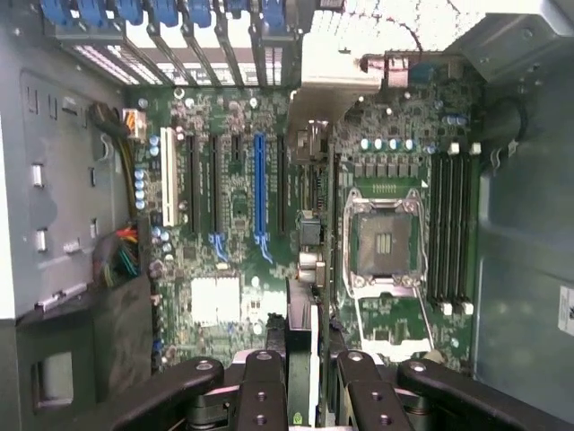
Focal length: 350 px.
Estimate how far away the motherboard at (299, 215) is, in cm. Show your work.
True size ≈ 30.6 cm
Edge pixels: (149, 215), (475, 217)
Size in the image = sqrt((475 - 149)^2 + (217 - 215)^2) = 326 px
Depth = focal length * true size / size in the image = 350 * 30.6 / 326 = 32.9 cm
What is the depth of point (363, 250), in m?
0.332
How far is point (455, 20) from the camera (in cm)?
22.7
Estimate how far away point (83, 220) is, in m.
0.253
